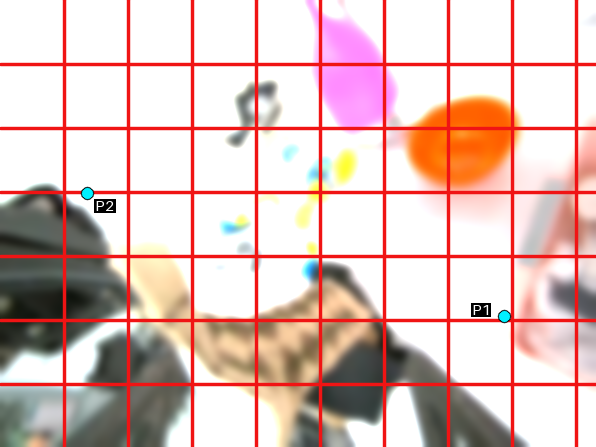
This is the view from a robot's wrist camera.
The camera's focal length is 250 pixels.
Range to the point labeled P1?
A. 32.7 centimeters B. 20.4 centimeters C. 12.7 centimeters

B

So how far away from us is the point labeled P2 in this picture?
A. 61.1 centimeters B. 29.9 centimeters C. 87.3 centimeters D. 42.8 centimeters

A

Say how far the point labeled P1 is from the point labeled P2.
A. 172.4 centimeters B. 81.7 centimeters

B

